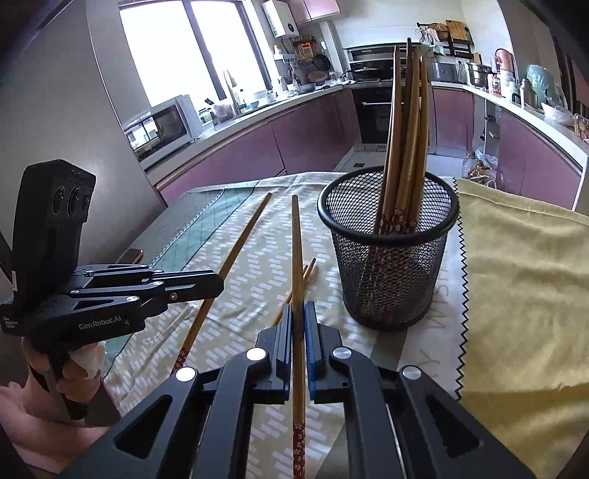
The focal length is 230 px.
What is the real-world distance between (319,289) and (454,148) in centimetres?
242.4

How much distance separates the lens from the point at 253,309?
8.53 inches

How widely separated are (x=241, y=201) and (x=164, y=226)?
197mm

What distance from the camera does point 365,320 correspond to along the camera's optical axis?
0.17 m

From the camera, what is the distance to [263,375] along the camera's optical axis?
0.07m

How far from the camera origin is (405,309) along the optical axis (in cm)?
14.4

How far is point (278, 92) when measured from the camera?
6.224ft

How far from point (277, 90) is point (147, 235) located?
87.33 inches

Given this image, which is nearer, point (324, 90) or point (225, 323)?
point (225, 323)

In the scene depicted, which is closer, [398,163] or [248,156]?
[398,163]

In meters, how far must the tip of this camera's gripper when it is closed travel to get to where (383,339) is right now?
0.08

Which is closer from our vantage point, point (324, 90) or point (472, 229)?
point (472, 229)

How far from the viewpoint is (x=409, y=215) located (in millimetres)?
140

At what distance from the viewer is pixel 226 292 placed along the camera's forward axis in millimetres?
244

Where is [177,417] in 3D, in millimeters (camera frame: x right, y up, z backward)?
(-34, -47, -46)

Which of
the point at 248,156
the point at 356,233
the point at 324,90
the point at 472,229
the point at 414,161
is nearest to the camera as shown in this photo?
the point at 356,233

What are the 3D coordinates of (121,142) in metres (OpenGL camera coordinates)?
(-0.490, 0.317, -0.435)

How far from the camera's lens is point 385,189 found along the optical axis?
0.480ft

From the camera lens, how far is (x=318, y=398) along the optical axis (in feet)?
0.22

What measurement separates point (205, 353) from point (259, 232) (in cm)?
17.5

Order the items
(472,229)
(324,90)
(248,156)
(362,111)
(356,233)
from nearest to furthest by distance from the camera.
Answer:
(356,233) → (472,229) → (248,156) → (324,90) → (362,111)

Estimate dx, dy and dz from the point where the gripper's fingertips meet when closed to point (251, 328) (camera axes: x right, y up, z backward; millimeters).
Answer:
(-42, -31, -71)

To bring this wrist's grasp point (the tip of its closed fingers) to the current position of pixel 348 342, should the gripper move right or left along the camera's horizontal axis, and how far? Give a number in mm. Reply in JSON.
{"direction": "right", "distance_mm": 41}

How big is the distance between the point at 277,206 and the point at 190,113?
0.89 m

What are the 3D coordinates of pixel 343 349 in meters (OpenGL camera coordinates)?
(0.019, -0.036, -0.081)

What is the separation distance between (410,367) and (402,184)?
117 millimetres

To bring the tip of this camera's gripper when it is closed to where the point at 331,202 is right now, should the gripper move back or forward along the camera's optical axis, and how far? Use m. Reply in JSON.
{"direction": "forward", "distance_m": 0.023}
